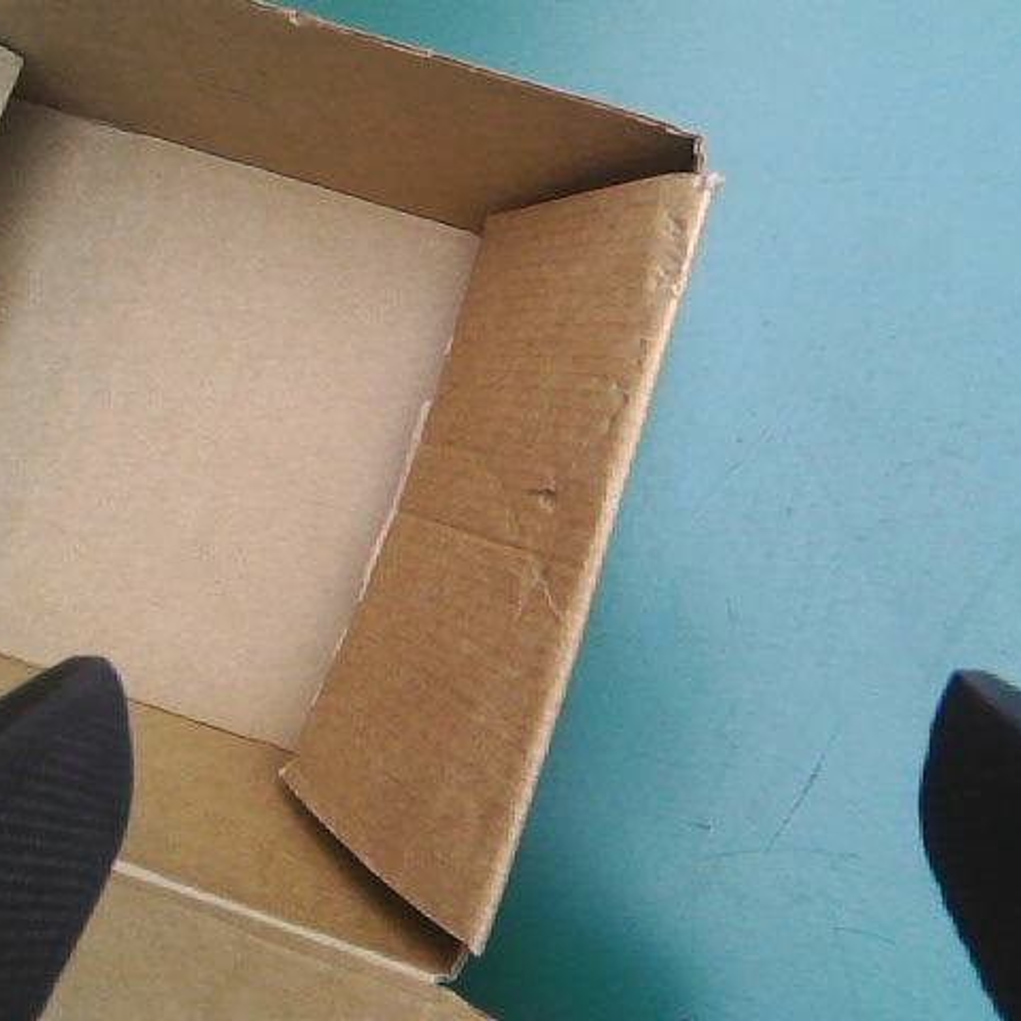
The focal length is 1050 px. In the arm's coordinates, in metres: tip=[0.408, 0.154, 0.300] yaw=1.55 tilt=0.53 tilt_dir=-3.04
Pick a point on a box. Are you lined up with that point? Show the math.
Box: pixel (269, 424)
Going straight down, the gripper lands at: (554, 694)
Error right in the picture ≈ -0.098 m
Error up in the picture ≈ 0.078 m
Picture right, in the arm's axes = (cos(yaw), sin(yaw)) = (cos(1.55), sin(1.55)) = (0.021, 1.000)
Picture up, in the arm's axes = (-sin(yaw), cos(yaw)) = (-1.000, 0.021)
Move = error right × picture right + error up × picture up = -0.098 × (0.021, 1.000) + 0.078 × (-1.000, 0.021) = (-0.080, -0.096) m
Target = tip + move = (0.408, 0.154) + (-0.080, -0.096) = (0.328, 0.058) m
Length of the move = √((-0.080)² + (-0.096)²) = 0.125 m
Lined up (within 0.02 m)? 0.125 ≥ 0.02, so no
